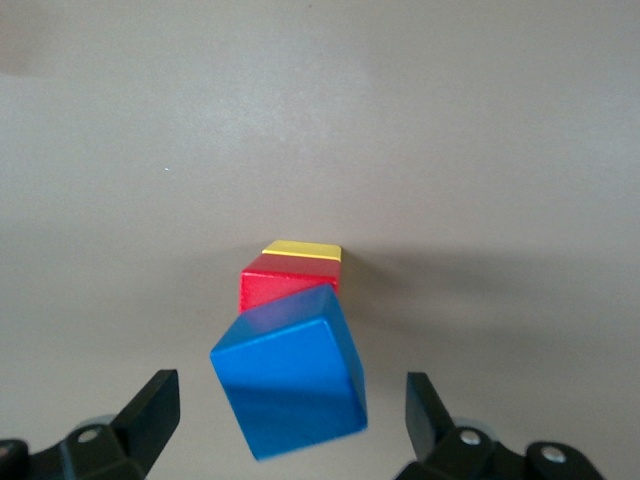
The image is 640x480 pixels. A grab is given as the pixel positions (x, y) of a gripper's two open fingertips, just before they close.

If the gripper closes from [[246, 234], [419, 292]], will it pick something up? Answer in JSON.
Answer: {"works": false, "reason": "slips"}

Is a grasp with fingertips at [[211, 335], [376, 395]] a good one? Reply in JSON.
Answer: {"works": true}

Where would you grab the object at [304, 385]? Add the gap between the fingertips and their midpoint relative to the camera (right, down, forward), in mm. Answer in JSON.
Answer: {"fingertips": [[213, 386], [383, 318]], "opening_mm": 86, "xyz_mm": [-12, 51, 176]}

